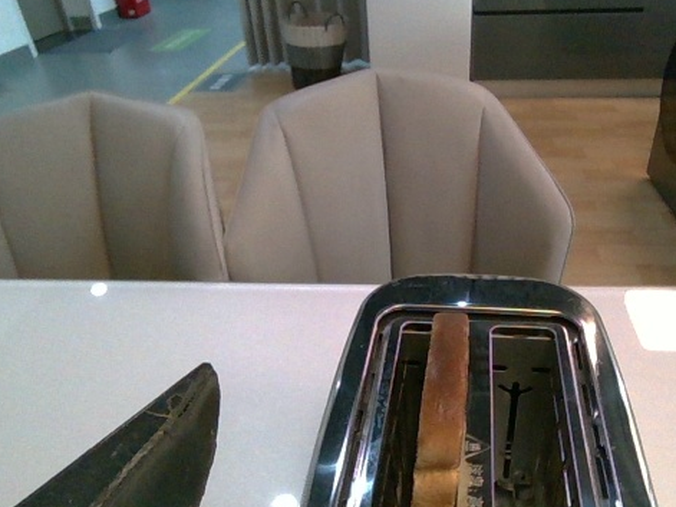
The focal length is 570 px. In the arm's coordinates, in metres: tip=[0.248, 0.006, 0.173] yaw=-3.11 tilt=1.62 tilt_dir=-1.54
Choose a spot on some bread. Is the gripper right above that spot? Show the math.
Bread: at (442, 425)
Spot straight below the gripper: below the image
Offset right in the image ≈ 0.004 m
Offset up in the image ≈ 0.106 m
Image right, in the arm's axes = (cos(yaw), sin(yaw)) = (cos(-3.11), sin(-3.11)) = (-1.000, -0.032)
Image up, in the arm's axes = (-sin(yaw), cos(yaw)) = (0.032, -1.000)
Move = offset right × image right + offset up × image up = 0.004 × (-1.000, -0.032) + 0.106 × (0.032, -1.000) = (-0.001, -0.106) m
Goal = tip + move = (0.248, 0.006) + (-0.001, -0.106) = (0.247, -0.100) m
Distance to move = √((-0.001)² + (-0.106)²) = 0.106 m
Lined up (within 0.02 m)? 0.106 ≥ 0.02, so no
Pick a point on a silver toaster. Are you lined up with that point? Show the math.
Silver toaster: at (607, 483)
Spot straight below the gripper: below the image
Offset right in the image ≈ 0.078 m
Offset up in the image ≈ 0.103 m
Image right, in the arm's axes = (cos(yaw), sin(yaw)) = (cos(-3.11), sin(-3.11)) = (-1.000, -0.032)
Image up, in the arm's axes = (-sin(yaw), cos(yaw)) = (0.032, -1.000)
Move = offset right × image right + offset up × image up = 0.078 × (-1.000, -0.032) + 0.103 × (0.032, -1.000) = (-0.075, -0.105) m
Goal = tip + move = (0.248, 0.006) + (-0.075, -0.105) = (0.173, -0.099) m
Distance to move = √((-0.075)² + (-0.105)²) = 0.129 m
Lined up (within 0.02 m)? 0.129 ≥ 0.02, so no
